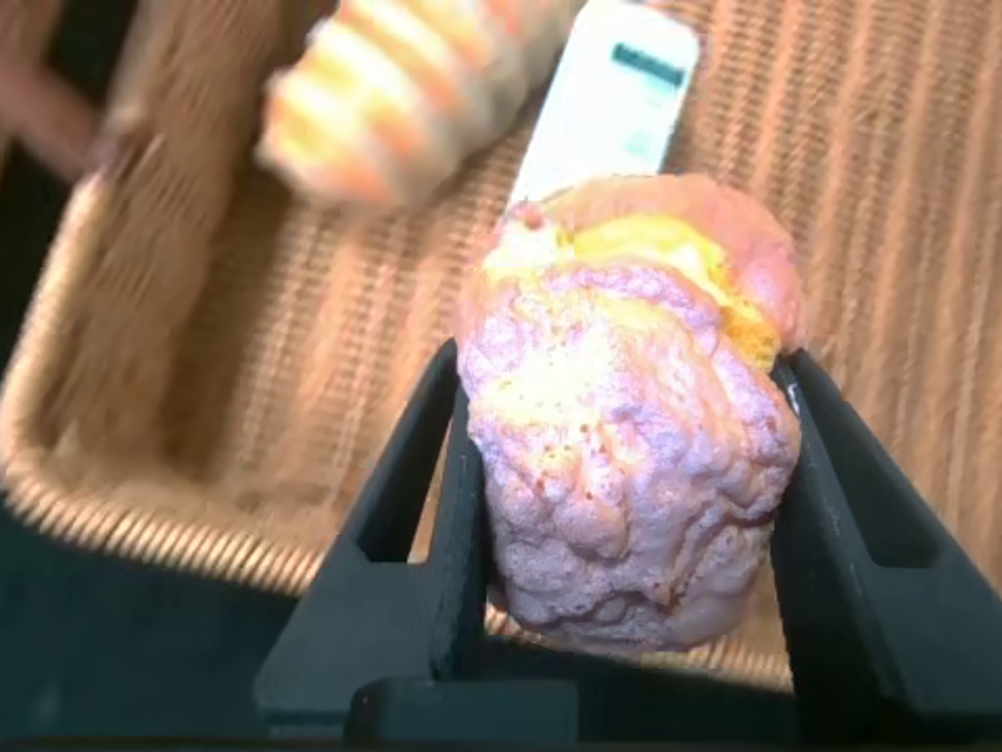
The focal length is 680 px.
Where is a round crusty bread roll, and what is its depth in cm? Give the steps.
Location: (637, 477)
Edges: (470, 413), (792, 413)
Apparent size = 792 - 470 = 322 px
Real size: about 4.3 cm
Depth = focal length * real size / apparent size = 680 * 4.3 / 322 = 9.1 cm
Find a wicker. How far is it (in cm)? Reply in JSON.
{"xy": [984, 147], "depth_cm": 28.1}
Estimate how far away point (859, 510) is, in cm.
8.9
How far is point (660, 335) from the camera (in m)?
0.088
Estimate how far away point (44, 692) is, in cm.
21.4
